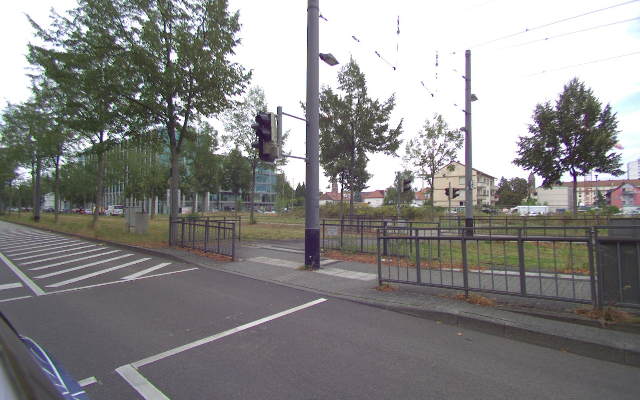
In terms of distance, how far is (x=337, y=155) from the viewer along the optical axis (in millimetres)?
20923

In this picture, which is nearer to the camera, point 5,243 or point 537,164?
point 5,243

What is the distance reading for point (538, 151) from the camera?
22.9 metres

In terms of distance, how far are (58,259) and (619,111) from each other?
96.2 feet

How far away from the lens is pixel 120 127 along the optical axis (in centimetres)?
1247

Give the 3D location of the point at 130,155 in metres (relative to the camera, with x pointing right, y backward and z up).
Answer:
(-21.91, -39.41, 4.94)

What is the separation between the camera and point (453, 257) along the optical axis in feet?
25.7

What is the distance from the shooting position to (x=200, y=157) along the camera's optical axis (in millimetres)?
32949

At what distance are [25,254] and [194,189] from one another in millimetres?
47930

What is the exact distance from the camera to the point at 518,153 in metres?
24.0

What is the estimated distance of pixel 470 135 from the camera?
1570 cm

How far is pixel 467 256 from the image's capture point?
8.43 metres

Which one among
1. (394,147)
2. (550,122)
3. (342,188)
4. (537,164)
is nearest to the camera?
(394,147)

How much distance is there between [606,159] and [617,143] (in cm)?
122

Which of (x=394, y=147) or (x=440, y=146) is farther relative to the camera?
(x=440, y=146)

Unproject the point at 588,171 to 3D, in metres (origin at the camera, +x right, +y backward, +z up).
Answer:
(18.19, -22.15, 1.75)

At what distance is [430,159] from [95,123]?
25899 mm

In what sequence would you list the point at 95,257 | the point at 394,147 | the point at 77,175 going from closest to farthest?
the point at 95,257
the point at 394,147
the point at 77,175

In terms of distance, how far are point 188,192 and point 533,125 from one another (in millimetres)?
54231

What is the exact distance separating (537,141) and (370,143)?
1147cm

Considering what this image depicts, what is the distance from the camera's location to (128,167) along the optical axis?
48696mm

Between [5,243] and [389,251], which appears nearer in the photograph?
[389,251]

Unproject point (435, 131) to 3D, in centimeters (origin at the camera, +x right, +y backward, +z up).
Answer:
(992, -2737, 537)
